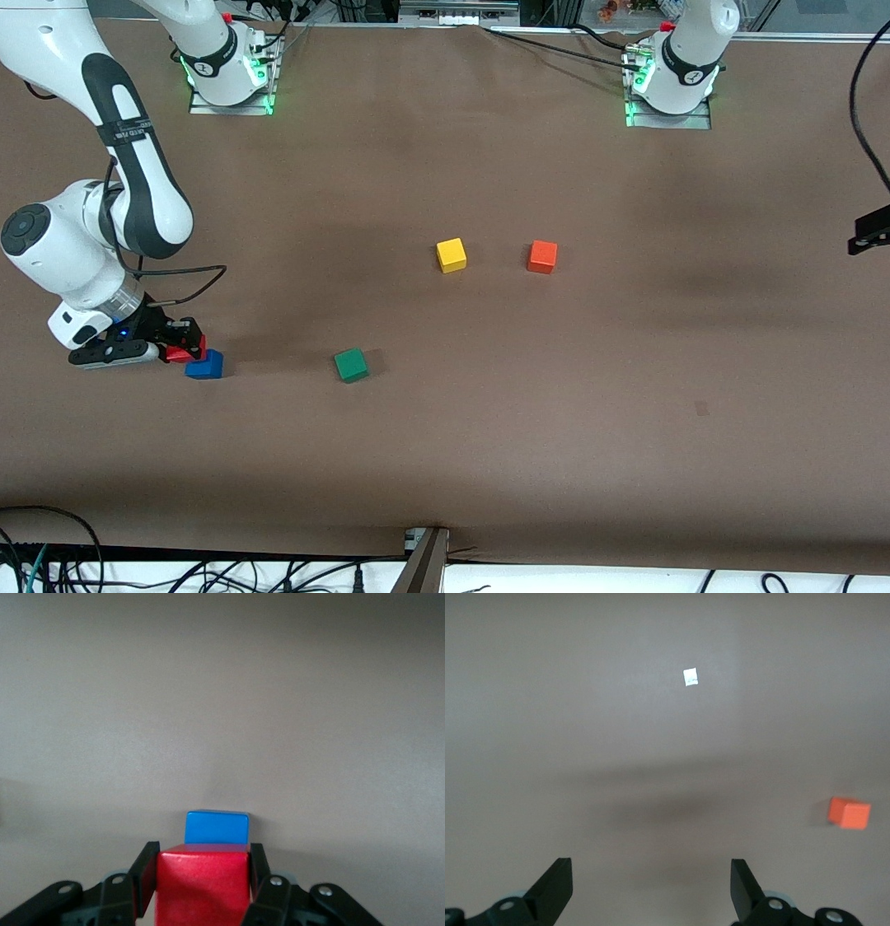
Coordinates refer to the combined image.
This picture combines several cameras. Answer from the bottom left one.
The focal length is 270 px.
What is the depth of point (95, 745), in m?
0.281
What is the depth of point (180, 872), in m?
0.146
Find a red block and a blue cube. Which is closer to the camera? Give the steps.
Red block: at (201, 884), depth: about 14.5 cm
Blue cube: at (217, 827), depth: about 20.5 cm
Comparison: 14.5 < 20.5
Answer: red block
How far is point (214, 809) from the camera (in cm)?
26.0
